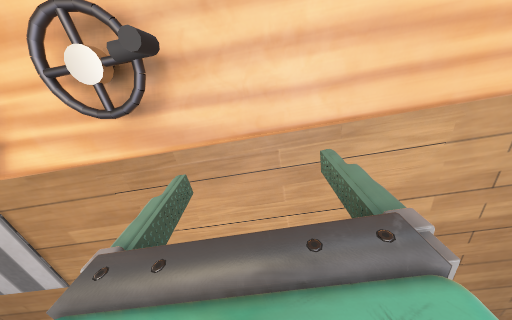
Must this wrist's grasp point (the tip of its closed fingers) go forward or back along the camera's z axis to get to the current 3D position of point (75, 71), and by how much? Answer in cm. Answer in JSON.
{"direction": "forward", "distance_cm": 4.7}

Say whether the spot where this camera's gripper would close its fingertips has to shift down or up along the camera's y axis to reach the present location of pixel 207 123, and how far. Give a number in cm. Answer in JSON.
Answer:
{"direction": "up", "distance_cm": 6.4}

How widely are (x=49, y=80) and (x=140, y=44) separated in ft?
0.52

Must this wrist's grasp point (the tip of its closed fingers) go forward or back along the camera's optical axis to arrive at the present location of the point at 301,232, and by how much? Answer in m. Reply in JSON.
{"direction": "back", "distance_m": 0.092}

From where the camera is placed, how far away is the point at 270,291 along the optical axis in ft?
0.16

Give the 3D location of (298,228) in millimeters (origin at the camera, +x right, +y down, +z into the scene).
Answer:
(14, 23, 62)

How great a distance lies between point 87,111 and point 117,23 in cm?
10.8

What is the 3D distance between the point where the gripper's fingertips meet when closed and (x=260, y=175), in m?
1.01

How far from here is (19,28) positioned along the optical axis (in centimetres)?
21.6

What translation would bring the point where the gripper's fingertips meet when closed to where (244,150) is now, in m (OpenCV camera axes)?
(-0.067, -0.068, 0.935)

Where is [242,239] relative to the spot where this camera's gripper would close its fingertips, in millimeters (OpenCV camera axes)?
(-2, 17, -90)

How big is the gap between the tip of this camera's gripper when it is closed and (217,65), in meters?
0.16

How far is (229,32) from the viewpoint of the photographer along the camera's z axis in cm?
21.8

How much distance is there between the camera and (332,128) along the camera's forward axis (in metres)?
1.03

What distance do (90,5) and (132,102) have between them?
0.305ft

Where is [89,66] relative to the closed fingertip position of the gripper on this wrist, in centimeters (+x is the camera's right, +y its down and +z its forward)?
(-17.9, -11.3, 4.5)

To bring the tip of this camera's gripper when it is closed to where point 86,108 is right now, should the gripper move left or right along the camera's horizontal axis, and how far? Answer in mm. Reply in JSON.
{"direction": "left", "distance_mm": 203}

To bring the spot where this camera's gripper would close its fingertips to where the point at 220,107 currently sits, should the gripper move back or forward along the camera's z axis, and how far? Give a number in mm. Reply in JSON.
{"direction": "forward", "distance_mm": 103}

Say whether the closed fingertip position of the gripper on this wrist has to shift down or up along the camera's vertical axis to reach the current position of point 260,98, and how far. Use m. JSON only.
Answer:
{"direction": "up", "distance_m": 0.096}

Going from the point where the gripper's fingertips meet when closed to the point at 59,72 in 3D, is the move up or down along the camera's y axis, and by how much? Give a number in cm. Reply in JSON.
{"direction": "up", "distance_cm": 10.8}
